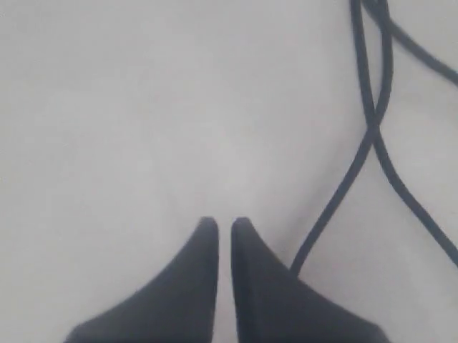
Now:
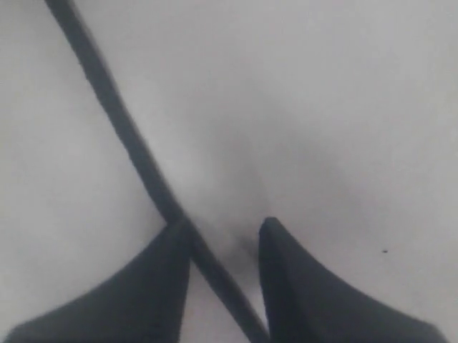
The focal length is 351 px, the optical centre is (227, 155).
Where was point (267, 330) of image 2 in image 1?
on the gripper
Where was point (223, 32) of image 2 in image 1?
out of view
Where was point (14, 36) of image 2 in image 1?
[447, 159]
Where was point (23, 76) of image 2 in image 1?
[448, 181]
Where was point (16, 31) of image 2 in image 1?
[449, 157]
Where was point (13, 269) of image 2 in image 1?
[418, 285]
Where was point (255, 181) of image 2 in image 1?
out of view
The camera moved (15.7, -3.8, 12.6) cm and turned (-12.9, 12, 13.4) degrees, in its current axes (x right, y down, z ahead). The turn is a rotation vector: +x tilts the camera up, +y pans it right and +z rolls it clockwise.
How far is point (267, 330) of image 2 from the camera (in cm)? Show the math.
Match in image 1: it moves with the camera, so can't triangulate
Depth by eye ≈ 13.4 cm
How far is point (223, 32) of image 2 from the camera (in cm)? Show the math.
Match in image 1: out of view, so can't triangulate
Depth by eye ≈ 12.3 cm
